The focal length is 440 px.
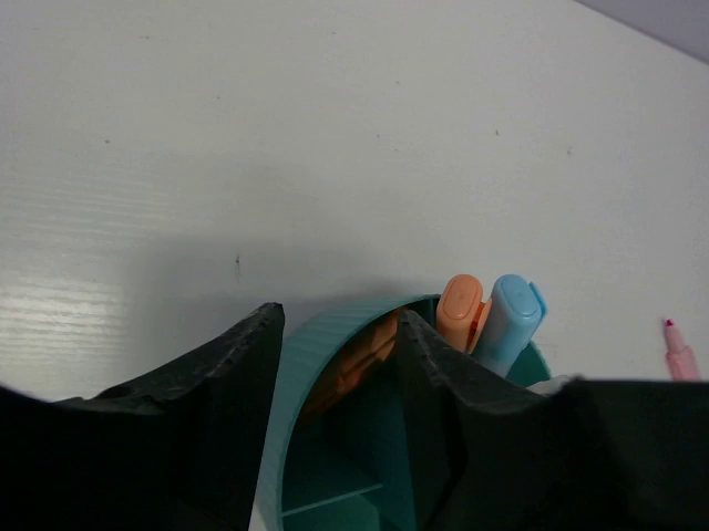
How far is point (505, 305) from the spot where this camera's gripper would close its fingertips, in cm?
6.8

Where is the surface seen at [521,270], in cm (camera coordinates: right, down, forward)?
(13.0, 0.1, 34.0)

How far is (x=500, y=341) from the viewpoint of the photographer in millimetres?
181

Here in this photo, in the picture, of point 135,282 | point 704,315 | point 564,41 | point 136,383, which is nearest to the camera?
point 136,383

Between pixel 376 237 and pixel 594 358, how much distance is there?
22.8 centimetres

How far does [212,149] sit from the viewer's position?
0.811 feet

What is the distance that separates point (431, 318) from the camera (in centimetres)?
18.6

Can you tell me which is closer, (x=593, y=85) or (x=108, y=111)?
(x=108, y=111)

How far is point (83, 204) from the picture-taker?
0.218 m

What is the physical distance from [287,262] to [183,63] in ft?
0.417

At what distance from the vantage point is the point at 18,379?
20.1 centimetres

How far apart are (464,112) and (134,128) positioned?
0.746ft

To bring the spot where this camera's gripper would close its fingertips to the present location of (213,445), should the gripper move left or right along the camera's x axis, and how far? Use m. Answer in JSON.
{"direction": "left", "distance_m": 0.021}

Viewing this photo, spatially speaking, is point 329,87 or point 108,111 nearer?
point 108,111

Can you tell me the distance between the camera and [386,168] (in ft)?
0.967

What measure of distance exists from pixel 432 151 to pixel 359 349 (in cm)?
17.8

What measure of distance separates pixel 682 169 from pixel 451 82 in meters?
0.295

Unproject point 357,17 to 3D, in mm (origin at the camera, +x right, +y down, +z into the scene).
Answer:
(2, -173, 295)

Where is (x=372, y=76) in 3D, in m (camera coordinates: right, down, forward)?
(0.012, -0.132, 0.296)

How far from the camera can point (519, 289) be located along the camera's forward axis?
0.563ft

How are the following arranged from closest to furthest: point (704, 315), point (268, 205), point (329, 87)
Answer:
1. point (268, 205)
2. point (329, 87)
3. point (704, 315)

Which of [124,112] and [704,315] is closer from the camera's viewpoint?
[124,112]

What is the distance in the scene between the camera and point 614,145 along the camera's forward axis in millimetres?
401

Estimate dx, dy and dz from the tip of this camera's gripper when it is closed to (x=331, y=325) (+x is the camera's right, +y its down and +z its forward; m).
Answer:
(-0.004, 0.009, 0.047)

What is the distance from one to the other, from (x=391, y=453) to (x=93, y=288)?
6.51 inches

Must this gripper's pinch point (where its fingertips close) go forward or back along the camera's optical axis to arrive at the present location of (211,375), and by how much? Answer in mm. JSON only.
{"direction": "back", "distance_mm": 63}

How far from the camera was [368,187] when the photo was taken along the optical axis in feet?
0.944
